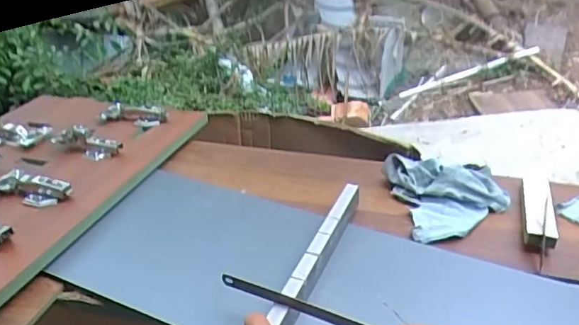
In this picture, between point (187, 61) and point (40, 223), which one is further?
point (187, 61)

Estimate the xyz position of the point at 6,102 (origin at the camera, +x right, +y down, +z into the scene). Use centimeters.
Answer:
(-116.6, -24.8, 213.5)

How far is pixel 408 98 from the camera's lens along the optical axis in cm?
238.8

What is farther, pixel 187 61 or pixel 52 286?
pixel 187 61

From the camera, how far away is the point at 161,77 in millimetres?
2314

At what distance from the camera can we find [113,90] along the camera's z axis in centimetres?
233.4

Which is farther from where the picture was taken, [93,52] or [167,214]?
[93,52]

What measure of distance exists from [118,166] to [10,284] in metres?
0.269

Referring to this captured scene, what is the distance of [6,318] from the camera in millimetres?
550

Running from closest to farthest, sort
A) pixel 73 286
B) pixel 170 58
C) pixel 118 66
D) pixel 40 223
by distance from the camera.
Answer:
pixel 73 286 < pixel 40 223 < pixel 170 58 < pixel 118 66

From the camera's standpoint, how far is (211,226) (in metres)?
0.698

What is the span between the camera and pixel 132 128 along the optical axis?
91.0 centimetres

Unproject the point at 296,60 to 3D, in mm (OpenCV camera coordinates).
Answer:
(35, -501, 2506)

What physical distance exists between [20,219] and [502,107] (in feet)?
7.399

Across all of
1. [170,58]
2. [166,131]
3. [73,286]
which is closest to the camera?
[73,286]

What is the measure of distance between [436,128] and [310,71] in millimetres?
706

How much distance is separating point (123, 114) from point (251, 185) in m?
0.303

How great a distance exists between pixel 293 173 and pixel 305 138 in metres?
0.221

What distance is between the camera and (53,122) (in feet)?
3.024

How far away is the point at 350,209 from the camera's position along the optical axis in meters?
0.662

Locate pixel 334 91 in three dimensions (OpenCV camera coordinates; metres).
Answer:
(0.221, -0.346, 2.483)

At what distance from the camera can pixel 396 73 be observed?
2.890 meters

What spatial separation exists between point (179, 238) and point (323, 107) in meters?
1.783
